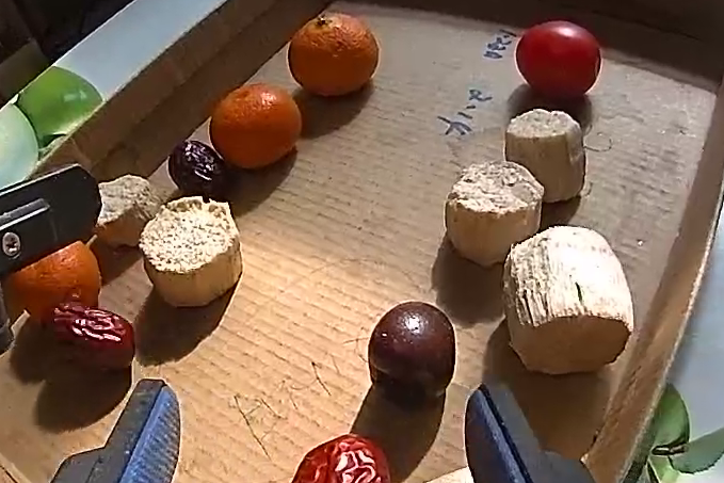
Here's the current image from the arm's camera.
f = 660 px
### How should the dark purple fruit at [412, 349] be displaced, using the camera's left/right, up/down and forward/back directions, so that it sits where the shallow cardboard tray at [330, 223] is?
Left: 0.019 m, up: 0.030 m, forward: 0.064 m.

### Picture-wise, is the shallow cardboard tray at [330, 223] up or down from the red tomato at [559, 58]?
Down.

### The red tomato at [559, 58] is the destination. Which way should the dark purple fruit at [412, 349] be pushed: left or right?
Right.

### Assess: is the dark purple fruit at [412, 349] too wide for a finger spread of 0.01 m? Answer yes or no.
Yes.

